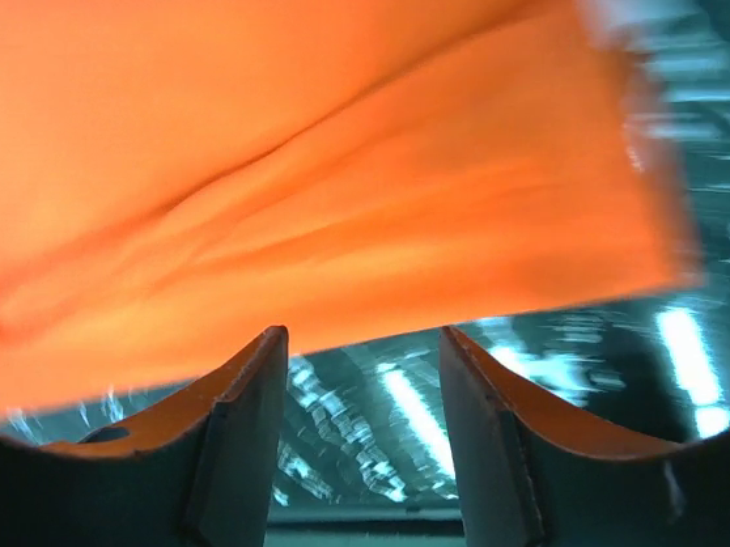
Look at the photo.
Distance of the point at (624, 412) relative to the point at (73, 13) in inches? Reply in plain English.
Measured point to point, the point at (73, 13) and the point at (624, 412) are 11.6 inches apart.
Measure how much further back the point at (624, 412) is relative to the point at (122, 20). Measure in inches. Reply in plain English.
The difference in camera distance, the point at (624, 412) minus the point at (122, 20), is 1.6 inches.
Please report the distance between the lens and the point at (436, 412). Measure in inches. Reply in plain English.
Measured from the camera, the point at (436, 412) is 11.1 inches away.
